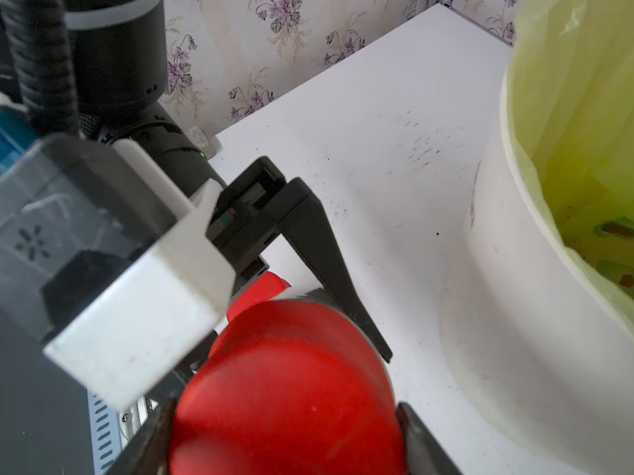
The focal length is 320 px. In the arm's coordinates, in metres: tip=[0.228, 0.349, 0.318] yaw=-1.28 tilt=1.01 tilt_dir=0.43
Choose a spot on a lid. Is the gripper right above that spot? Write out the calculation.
Lid: pixel (289, 414)
Going straight down, the gripper lands at: (290, 420)
Gap right in the image ≈ 0.004 m
Gap up in the image ≈ 0.000 m
Image right, in the arm's axes = (cos(yaw), sin(yaw)) = (cos(-1.28), sin(-1.28)) = (0.287, -0.958)
Image up, in the arm's axes = (-sin(yaw), cos(yaw)) = (0.958, 0.287)
Move = gap right × image right + gap up × image up = 0.004 × (0.287, -0.958) + 0.000 × (0.958, 0.287) = (0.001, -0.004) m
Target = tip + move = (0.228, 0.349) + (0.001, -0.004) = (0.229, 0.345) m
Length of the move = √(0.001² + (-0.004)²) = 0.004 m
Lined up (within 0.02 m)? 0.004 < 0.02, so yes
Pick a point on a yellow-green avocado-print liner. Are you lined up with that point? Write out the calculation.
Yellow-green avocado-print liner: pixel (615, 106)
Going straight down, the gripper lands at: (290, 420)
Gap right in the image ≈ 0.217 m
Gap up in the image ≈ 0.188 m
Image right, in the arm's axes = (cos(yaw), sin(yaw)) = (cos(-1.28), sin(-1.28)) = (0.287, -0.958)
Image up, in the arm's axes = (-sin(yaw), cos(yaw)) = (0.958, 0.287)
Move = gap right × image right + gap up × image up = 0.217 × (0.287, -0.958) + 0.188 × (0.958, 0.287) = (0.242, -0.154) m
Target = tip + move = (0.228, 0.349) + (0.242, -0.154) = (0.470, 0.195) m
Length of the move = √(0.242² + (-0.154)²) = 0.287 m
Lined up (within 0.02 m)? 0.287 ≥ 0.02, so no
